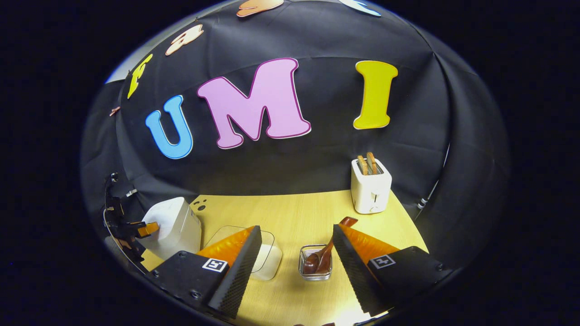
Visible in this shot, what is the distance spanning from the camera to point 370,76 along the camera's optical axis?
0.339 metres

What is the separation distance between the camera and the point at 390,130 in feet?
1.532

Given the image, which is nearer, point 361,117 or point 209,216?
point 361,117

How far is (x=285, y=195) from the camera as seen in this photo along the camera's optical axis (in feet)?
2.276

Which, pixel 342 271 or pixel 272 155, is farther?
pixel 272 155

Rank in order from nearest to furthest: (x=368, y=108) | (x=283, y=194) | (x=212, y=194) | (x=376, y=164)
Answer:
1. (x=368, y=108)
2. (x=376, y=164)
3. (x=283, y=194)
4. (x=212, y=194)

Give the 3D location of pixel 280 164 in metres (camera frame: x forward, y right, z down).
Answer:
(0.579, -0.040, -0.014)

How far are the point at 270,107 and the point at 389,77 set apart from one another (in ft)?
1.468

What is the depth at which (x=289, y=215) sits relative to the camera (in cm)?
56.0

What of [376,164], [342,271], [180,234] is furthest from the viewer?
[376,164]

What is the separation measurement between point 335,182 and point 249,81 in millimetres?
564

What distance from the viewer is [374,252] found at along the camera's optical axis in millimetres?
77

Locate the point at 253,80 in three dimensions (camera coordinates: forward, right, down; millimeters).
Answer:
(370, -117, -308)

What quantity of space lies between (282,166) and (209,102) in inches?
15.72

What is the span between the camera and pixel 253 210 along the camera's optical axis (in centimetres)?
62.3

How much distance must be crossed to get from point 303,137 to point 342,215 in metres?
0.356

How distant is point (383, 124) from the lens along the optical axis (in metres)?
0.456

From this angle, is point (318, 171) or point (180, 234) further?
point (318, 171)

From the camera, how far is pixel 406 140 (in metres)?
0.460

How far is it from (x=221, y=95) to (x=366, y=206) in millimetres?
653

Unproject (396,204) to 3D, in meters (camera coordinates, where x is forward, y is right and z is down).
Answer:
(0.457, 0.429, 0.171)

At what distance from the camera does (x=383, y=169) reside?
1.481ft

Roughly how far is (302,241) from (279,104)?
504mm
